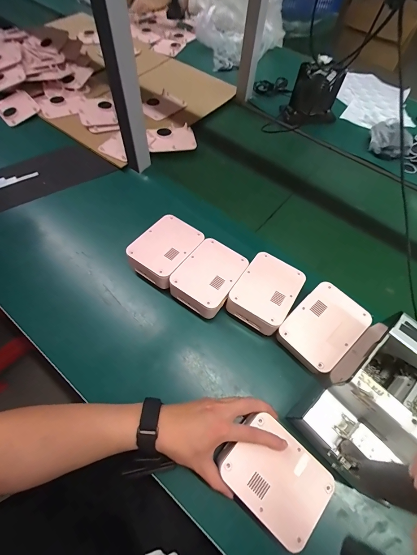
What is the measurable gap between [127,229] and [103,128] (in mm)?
267

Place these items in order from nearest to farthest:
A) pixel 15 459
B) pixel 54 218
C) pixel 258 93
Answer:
1. pixel 15 459
2. pixel 54 218
3. pixel 258 93

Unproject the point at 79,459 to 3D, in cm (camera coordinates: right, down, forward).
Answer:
(-16.0, 22.5, 33.0)

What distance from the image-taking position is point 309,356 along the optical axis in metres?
0.415

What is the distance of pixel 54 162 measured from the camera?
0.635 meters

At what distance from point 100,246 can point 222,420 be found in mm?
593

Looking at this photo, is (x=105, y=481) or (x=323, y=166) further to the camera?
(x=323, y=166)

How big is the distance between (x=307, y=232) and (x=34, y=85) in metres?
0.898

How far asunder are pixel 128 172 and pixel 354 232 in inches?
25.83

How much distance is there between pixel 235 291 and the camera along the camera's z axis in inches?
17.71

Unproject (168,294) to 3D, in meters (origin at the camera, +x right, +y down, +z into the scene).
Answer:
(-0.075, 0.032, 0.502)

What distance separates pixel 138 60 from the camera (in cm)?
93.9

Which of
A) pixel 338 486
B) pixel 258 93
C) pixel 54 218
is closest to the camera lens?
pixel 338 486

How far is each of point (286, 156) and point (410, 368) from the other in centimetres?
56.4

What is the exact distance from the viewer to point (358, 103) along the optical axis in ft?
2.800

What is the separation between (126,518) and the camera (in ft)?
1.281

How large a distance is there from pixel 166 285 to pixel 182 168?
0.367 meters

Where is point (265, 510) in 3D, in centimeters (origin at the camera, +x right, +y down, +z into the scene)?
(6.9, 28.0, 32.1)

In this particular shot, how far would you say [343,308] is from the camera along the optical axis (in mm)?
436

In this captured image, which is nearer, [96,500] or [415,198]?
[96,500]

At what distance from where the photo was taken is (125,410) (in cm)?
35.6

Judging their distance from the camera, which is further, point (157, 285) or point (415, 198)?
point (415, 198)

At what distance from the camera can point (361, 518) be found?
360 mm
